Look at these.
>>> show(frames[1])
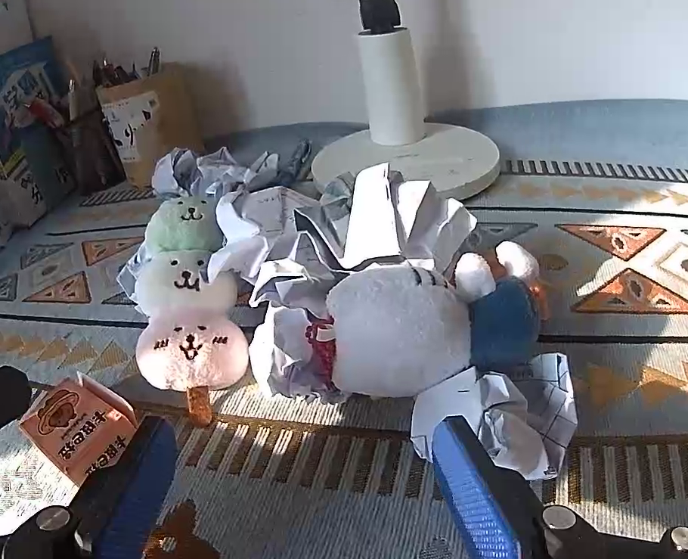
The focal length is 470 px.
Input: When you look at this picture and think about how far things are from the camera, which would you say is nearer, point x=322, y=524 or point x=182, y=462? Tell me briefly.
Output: Looks like point x=322, y=524.
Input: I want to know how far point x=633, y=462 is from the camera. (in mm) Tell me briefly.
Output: 150 millimeters from the camera.
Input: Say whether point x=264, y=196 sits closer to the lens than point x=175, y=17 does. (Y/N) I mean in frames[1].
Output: Y.
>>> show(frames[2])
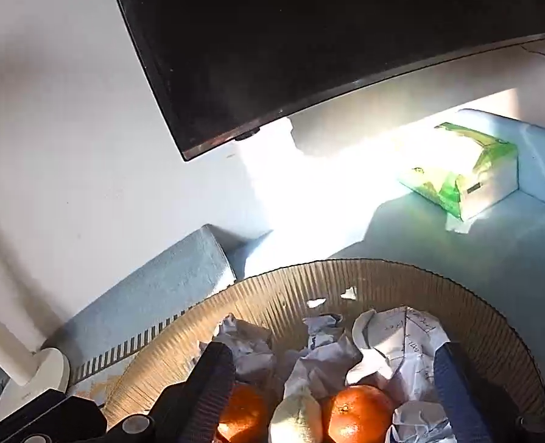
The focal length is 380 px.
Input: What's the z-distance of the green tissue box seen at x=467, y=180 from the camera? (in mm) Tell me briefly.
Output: Roughly 341 millimeters.
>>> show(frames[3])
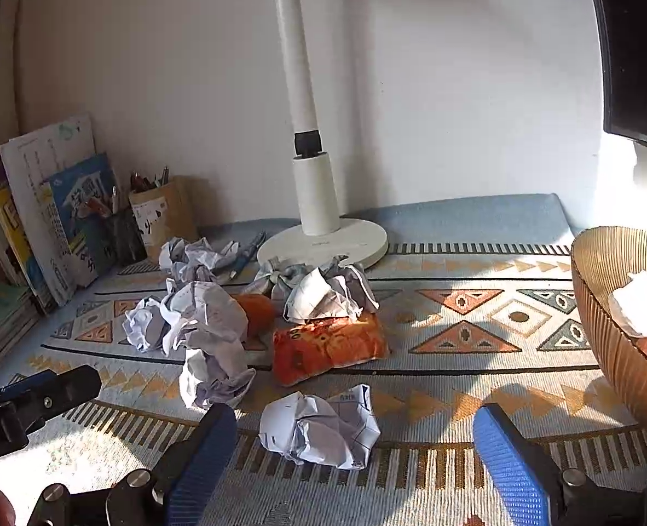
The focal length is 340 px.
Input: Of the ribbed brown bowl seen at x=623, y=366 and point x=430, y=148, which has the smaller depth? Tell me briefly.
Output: The ribbed brown bowl seen at x=623, y=366 is nearer.
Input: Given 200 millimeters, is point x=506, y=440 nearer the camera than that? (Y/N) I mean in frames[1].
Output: Y.
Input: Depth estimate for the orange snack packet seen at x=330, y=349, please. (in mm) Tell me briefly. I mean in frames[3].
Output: About 228 millimeters.
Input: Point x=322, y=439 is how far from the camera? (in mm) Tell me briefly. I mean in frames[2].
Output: Looks like 178 millimeters.
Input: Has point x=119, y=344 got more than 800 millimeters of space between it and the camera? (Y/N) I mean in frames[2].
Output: N.
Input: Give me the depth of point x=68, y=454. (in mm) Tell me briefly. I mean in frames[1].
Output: Roughly 168 millimeters.
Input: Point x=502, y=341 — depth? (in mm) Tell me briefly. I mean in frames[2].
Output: Around 168 millimeters.
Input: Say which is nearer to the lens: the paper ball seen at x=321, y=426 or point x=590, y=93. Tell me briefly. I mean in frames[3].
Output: Pretty sure it's the paper ball seen at x=321, y=426.
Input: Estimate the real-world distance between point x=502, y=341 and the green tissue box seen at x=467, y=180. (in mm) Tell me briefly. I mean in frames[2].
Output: The distance is about 217 millimeters.
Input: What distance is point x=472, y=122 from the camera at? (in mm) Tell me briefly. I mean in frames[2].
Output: 405 millimeters or so.
